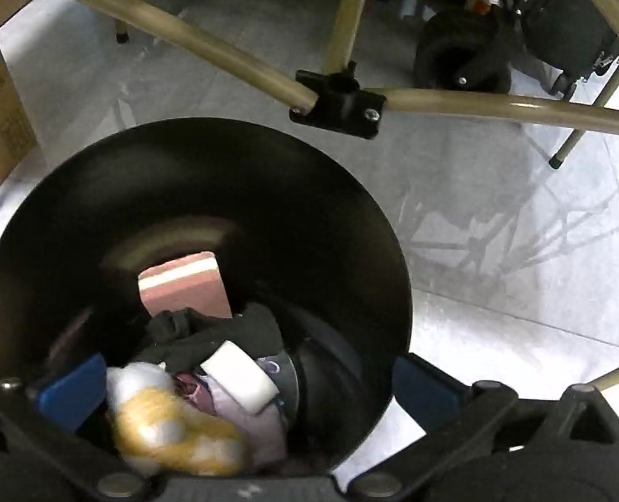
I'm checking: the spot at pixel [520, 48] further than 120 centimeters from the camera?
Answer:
No.
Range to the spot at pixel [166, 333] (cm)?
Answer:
35.3 centimeters.
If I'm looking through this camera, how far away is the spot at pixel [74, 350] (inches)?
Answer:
11.1 inches.
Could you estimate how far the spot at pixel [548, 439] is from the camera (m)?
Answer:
0.067 meters.
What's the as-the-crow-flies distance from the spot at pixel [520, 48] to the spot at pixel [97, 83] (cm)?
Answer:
68.2 centimeters.
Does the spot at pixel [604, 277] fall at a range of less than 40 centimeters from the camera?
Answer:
No.
